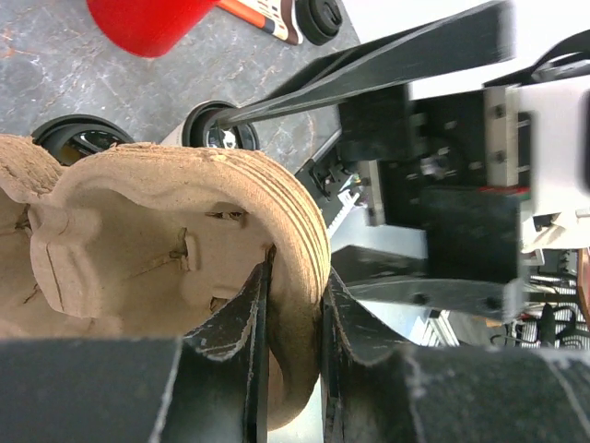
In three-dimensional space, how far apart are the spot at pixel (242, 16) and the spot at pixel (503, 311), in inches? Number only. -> 21.5
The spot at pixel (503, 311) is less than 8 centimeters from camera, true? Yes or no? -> no
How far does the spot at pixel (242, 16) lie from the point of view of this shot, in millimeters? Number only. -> 541
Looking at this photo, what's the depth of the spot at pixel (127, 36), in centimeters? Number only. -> 39.6
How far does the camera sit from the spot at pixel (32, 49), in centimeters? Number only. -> 35.2
